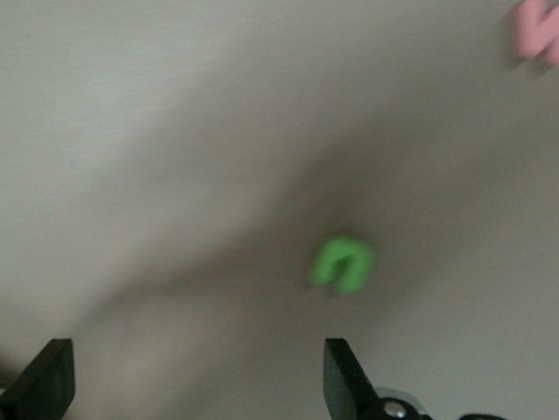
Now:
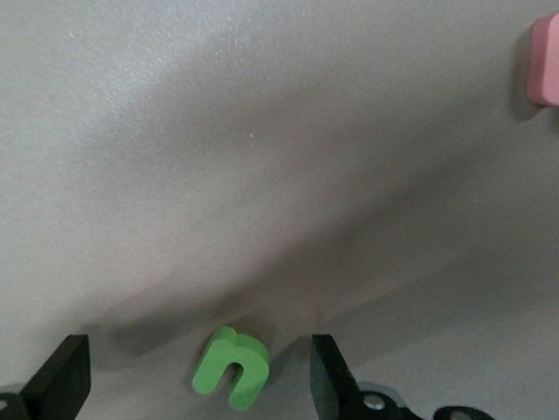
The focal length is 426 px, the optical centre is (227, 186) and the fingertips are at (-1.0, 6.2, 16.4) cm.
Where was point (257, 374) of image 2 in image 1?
[364, 260]
